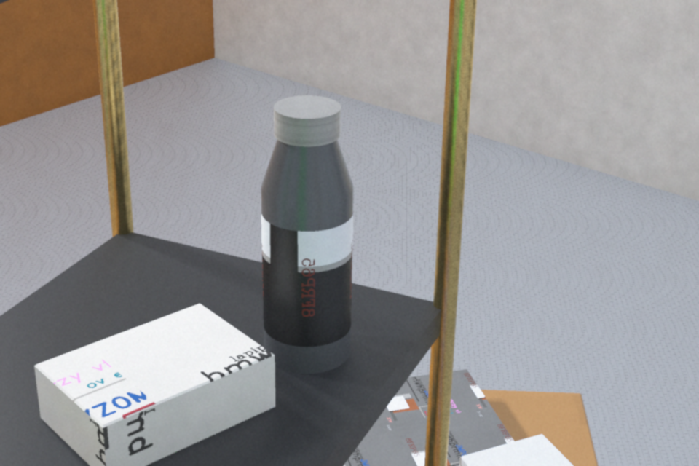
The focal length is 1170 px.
Q: which is deeper the point at (76, 271) or the box at (155, 388)
A: the point at (76, 271)
Q: From this vantage point, how far off is the bottle at (307, 239)?
A: 0.529 m
Q: The point at (27, 38) or the point at (408, 424): which one is nearer the camera?
A: the point at (408, 424)
Q: Tell me how far into the scene the point at (502, 65) sits, measured from the camera.
A: 3.356 m
Q: From the camera, how far is the point at (159, 12)?
A: 3.854 m
Q: Tell me the distance between the box at (155, 388) and the bottle at (307, 239).
A: 0.095 m
Q: What's the range from the camera to the point at (660, 149)?
A: 3.123 m
